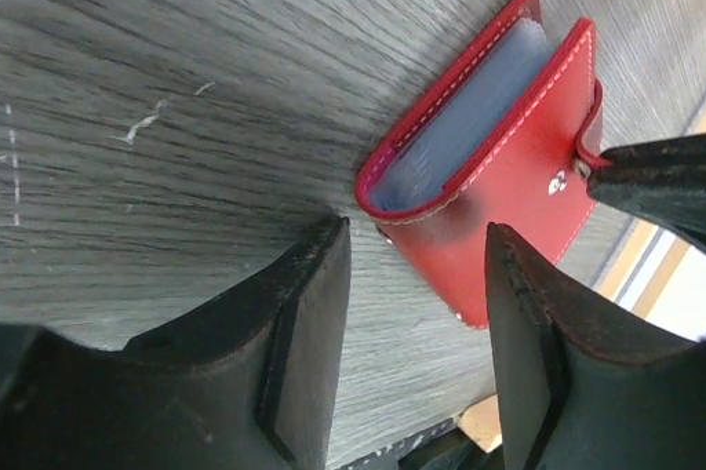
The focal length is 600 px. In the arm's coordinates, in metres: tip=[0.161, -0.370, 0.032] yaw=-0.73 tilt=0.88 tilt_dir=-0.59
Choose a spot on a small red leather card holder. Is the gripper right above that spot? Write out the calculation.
Small red leather card holder: pixel (516, 186)
Where the gripper would land: (414, 238)
Offset right in the picture ≈ 0.033 m
Offset up in the picture ≈ 0.000 m
Picture right, in the arm's axes = (cos(yaw), sin(yaw)) = (cos(-0.73), sin(-0.73)) = (0.745, -0.667)
Picture up, in the arm's axes = (-sin(yaw), cos(yaw)) = (0.667, 0.745)
Move = offset right × picture right + offset up × picture up = 0.033 × (0.745, -0.667) + 0.000 × (0.667, 0.745) = (0.025, -0.022) m
Goal = tip + move = (0.161, -0.370) + (0.025, -0.022) = (0.186, -0.392) m
Length of the move = √(0.025² + (-0.022)²) = 0.033 m
Lined up (within 0.02 m)? 0.033 ≥ 0.02, so no
